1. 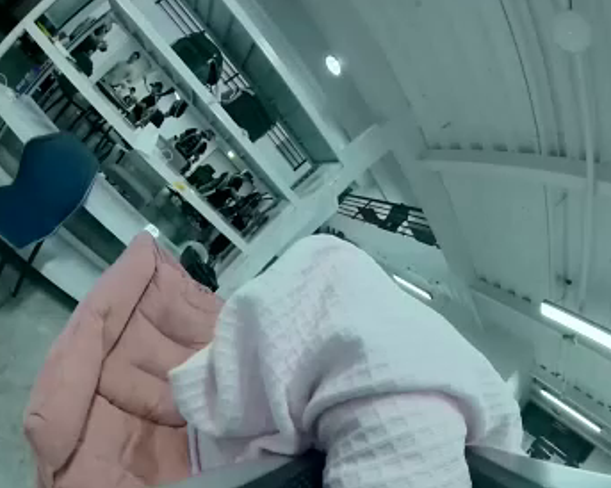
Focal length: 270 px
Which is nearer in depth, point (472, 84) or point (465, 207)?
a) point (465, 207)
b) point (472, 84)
b)

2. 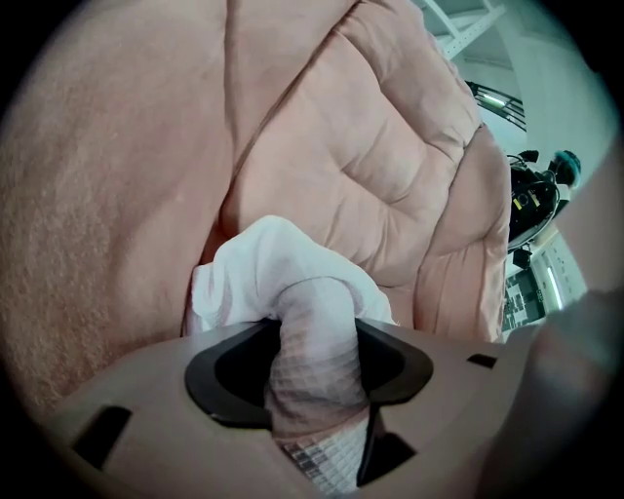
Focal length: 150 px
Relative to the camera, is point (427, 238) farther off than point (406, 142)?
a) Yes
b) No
a)

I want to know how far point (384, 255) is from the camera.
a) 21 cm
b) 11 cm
a)

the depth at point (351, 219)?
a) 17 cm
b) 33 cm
a)

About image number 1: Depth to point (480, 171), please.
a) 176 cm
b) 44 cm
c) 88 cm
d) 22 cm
a)

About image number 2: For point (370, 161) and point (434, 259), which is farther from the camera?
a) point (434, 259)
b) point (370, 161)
a)

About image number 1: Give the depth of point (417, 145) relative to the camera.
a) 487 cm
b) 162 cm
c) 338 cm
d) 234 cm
d)

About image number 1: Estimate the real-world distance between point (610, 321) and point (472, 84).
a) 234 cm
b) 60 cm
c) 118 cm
a)

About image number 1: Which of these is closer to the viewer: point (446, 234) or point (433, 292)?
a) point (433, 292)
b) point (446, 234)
b)

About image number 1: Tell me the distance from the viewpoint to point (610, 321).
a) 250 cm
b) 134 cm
b)

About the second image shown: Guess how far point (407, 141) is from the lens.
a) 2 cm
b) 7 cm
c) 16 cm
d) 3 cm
c)

